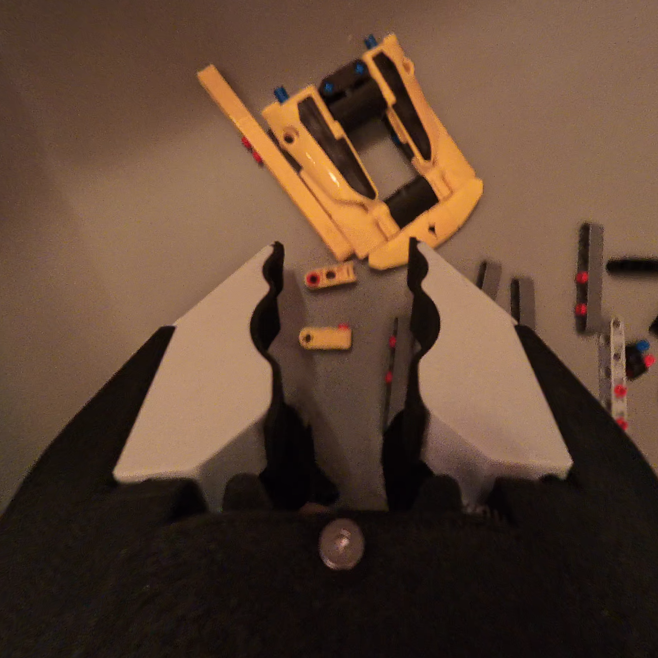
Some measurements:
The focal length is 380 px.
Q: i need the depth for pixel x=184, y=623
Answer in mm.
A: Its depth is about 49 millimeters.
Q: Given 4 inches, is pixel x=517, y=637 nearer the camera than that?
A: yes
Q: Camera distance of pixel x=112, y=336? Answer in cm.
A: About 16.8 centimeters from the camera.
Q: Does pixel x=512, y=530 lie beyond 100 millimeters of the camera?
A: no
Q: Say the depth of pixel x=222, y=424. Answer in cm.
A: It's roughly 7.3 centimeters from the lens.
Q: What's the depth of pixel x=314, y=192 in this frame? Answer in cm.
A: Roughly 16.4 centimeters.
